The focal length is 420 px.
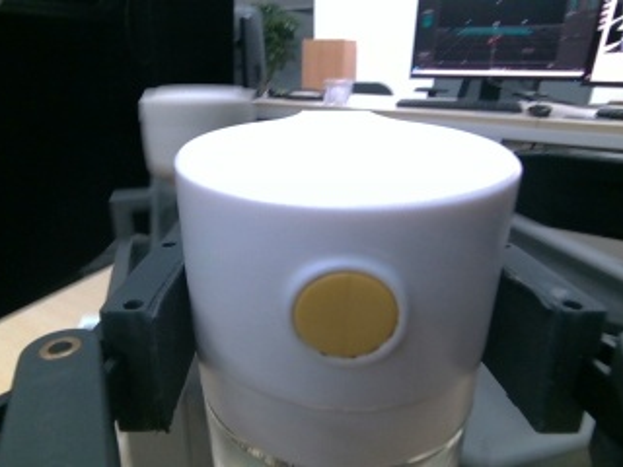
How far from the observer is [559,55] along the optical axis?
1507mm

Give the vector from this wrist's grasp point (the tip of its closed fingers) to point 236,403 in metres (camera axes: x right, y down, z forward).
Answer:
(-0.018, 0.025, -0.034)

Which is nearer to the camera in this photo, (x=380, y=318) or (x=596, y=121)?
(x=380, y=318)

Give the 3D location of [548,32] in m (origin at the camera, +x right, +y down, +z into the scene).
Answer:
(0.823, -0.704, 1.506)

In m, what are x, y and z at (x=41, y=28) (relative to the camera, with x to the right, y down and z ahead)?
(-0.805, -0.614, 1.220)

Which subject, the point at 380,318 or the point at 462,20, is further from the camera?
the point at 462,20

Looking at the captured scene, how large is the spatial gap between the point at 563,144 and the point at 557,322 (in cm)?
147.4

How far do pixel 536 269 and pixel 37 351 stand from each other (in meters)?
0.089

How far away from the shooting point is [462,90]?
1764 mm

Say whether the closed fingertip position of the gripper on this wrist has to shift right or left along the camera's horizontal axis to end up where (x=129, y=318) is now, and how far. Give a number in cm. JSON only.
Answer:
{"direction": "left", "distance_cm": 3.5}

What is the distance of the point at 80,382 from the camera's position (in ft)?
0.193

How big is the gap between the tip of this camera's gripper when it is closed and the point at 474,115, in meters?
1.506

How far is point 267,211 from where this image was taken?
2.40 inches

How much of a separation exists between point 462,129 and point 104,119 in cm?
128.5

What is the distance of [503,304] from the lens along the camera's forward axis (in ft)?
0.279

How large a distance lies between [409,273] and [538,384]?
0.036 m

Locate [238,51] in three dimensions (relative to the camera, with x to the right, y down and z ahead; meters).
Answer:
(-0.363, -0.901, 2.075)

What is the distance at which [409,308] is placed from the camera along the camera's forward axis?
6.6 centimetres

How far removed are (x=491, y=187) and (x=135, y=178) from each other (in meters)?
1.854

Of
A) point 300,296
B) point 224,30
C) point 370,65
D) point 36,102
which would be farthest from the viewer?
point 370,65

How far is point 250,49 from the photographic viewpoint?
6.776 feet

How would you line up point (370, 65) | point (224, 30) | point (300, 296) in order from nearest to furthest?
1. point (300, 296)
2. point (224, 30)
3. point (370, 65)

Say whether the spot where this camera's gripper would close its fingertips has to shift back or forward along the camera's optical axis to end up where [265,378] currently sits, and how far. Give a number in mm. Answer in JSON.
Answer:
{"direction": "back", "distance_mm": 40}

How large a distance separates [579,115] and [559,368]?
1.627 meters

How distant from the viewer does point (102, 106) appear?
1.517m

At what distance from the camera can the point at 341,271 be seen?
62 millimetres

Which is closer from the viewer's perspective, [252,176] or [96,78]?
[252,176]
